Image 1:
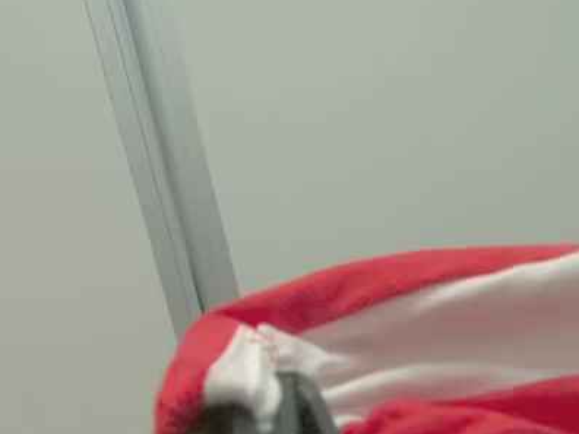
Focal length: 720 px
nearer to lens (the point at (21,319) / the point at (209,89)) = The point at (21,319).
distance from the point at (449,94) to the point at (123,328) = 16.8 inches.
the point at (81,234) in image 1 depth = 23.3 inches.
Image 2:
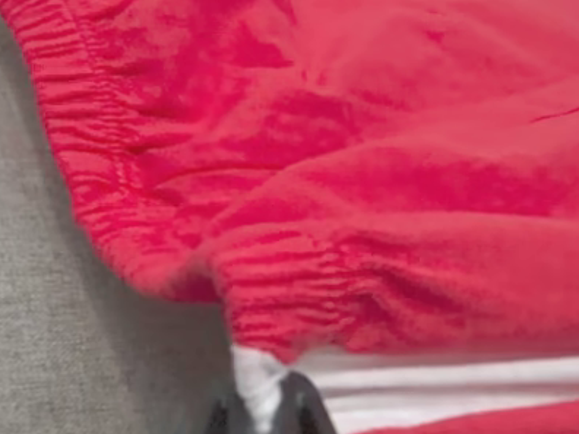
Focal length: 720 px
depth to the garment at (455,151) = 7.7 inches.
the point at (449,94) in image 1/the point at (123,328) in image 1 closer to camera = The point at (123,328) in image 1.
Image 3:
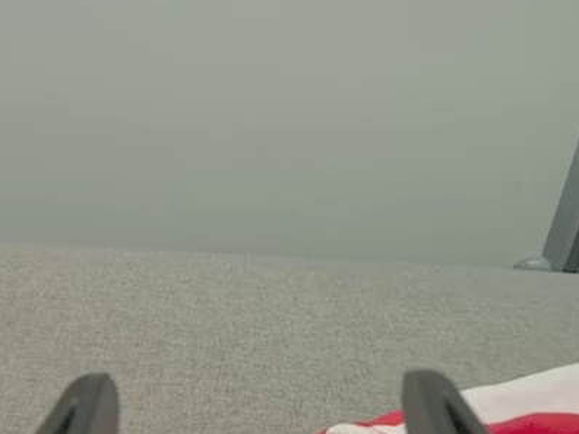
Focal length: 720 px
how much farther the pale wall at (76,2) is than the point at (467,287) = 9.0 inches.
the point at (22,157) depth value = 25.6 inches.
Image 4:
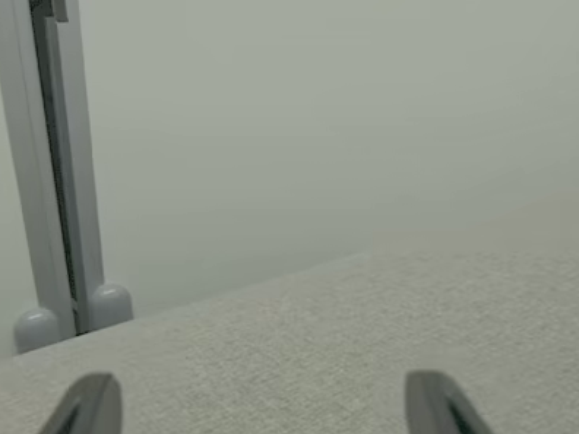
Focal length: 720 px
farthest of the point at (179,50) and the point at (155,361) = The point at (179,50).
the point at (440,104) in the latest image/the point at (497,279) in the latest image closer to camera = The point at (497,279) in the latest image.
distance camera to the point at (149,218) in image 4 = 26.2 inches.
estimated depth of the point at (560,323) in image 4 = 13.8 inches.
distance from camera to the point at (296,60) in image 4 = 27.7 inches.
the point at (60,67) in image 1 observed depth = 23.5 inches.
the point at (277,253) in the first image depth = 27.0 inches.
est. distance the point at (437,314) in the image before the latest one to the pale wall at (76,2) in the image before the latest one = 16.3 inches.
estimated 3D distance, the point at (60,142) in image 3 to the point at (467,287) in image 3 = 16.2 inches.
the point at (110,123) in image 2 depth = 6.9 inches.
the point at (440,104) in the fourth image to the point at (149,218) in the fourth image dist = 14.1 inches.
